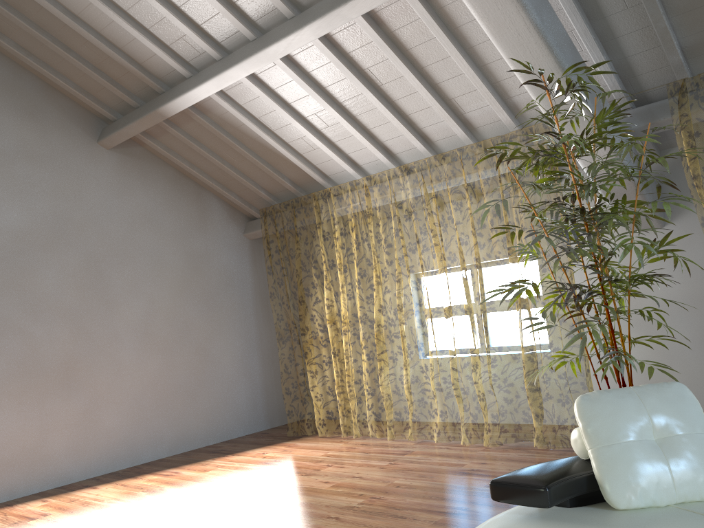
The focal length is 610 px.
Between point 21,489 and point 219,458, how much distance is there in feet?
5.54

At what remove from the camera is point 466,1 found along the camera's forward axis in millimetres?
3457

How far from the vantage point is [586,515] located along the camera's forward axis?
7.17ft

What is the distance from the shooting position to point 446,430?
13.3m

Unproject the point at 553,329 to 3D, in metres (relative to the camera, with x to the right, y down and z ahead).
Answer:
(3.97, 1.29, 12.00)

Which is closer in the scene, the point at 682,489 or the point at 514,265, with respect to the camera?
the point at 682,489

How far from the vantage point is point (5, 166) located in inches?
216

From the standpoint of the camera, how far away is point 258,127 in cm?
578

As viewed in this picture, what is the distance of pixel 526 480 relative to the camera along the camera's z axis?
2.25m

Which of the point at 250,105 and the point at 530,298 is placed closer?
the point at 530,298

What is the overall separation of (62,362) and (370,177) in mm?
10613

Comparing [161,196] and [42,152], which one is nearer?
[42,152]

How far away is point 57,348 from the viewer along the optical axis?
5592mm

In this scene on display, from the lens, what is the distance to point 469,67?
181 inches

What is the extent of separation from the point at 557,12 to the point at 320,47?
172 centimetres

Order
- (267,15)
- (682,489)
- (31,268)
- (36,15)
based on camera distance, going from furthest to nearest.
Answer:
1. (31,268)
2. (36,15)
3. (267,15)
4. (682,489)

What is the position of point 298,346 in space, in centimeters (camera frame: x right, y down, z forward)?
(-152, 237, 1743)

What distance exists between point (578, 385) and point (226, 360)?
755 centimetres

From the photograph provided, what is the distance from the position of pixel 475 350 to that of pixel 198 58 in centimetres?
1452

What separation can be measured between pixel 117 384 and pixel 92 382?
0.25 meters

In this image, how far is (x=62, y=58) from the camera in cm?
551

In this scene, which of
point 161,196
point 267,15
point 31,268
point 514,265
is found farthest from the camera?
point 514,265

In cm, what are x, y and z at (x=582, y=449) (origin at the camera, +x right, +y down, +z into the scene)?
(91, 73, 241)
